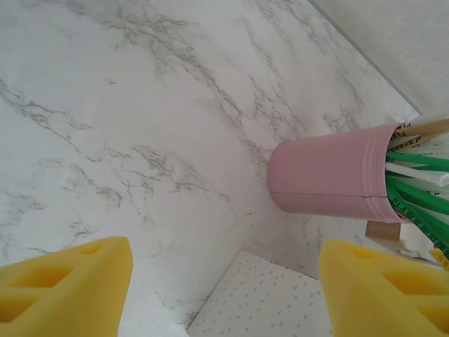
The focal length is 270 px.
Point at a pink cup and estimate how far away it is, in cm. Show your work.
Position in the image: (330, 175)
Edge pixels: (332, 134), (334, 215)
Size in pixels = √((334 − 332)² + (215 − 134)²) = 81 px
Physical size ≈ 9.4 cm
Distance = focal length × physical size / size in pixels = 270 × 9.4 / 81 = 31.3 cm
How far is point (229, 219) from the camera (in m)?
0.338
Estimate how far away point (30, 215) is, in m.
0.228
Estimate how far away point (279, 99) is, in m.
0.395
